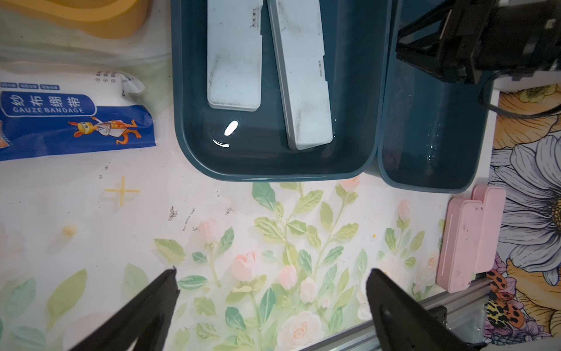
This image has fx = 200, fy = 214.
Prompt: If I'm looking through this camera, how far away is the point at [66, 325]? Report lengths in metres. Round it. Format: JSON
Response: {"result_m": 0.22}

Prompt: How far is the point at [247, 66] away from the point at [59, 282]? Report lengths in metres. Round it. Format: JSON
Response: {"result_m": 0.31}

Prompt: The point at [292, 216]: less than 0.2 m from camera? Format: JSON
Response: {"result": false}

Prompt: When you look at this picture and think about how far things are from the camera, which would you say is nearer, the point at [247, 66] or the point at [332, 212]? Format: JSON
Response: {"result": "point at [247, 66]"}

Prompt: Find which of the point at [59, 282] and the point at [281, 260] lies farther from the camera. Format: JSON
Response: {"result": "point at [281, 260]"}

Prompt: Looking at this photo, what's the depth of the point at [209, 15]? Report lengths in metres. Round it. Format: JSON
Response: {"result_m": 0.21}

